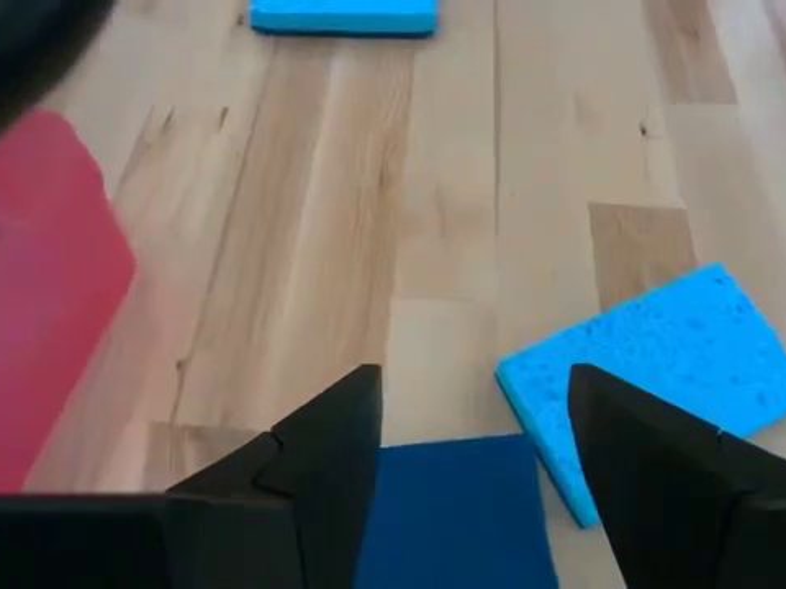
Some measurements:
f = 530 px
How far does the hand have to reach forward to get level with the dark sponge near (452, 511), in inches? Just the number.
1.5
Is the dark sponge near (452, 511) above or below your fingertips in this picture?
below
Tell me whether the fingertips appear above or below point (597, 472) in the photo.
above
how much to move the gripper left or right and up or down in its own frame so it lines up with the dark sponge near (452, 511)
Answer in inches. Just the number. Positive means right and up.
-0.1, -2.5
